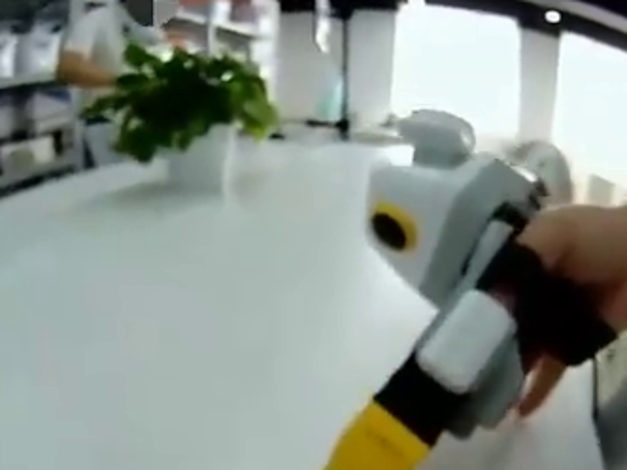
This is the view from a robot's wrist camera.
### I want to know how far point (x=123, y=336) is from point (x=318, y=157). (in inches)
43.5

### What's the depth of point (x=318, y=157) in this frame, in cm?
131.2

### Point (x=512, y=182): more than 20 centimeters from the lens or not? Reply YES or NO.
NO

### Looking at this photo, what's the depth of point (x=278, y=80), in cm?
500.3

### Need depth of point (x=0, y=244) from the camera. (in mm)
488

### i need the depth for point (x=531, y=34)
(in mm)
4058

